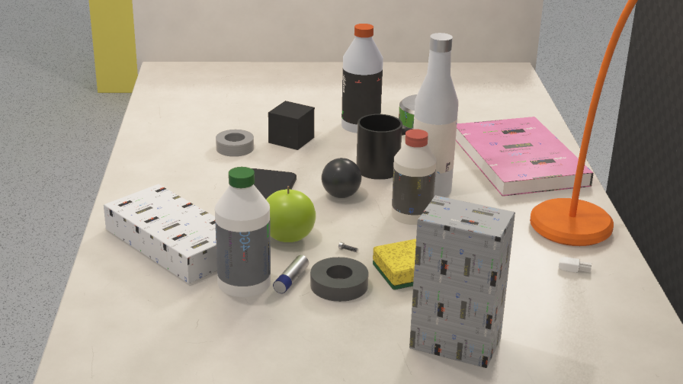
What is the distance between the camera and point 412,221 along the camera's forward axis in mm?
1398

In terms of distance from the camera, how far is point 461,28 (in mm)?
1920

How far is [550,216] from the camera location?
4.565 feet

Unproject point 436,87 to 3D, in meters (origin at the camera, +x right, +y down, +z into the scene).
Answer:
(0.128, -0.142, 1.399)

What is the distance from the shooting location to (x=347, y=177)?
4.690ft

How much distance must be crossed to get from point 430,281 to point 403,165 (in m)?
0.293

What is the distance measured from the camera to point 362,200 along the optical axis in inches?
57.40

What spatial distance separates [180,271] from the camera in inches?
49.79

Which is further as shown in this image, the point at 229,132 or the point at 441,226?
the point at 229,132

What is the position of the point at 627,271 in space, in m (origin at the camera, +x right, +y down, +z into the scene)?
(0.362, 0.101, 1.306)

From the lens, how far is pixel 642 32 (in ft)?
6.223

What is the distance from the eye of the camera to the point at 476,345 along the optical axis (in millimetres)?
1117

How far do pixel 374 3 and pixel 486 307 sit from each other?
3.052ft

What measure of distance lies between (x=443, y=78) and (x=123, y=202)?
45.8 cm

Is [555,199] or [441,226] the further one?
[555,199]

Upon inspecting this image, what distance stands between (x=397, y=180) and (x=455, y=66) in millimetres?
607

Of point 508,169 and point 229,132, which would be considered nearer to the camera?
point 508,169
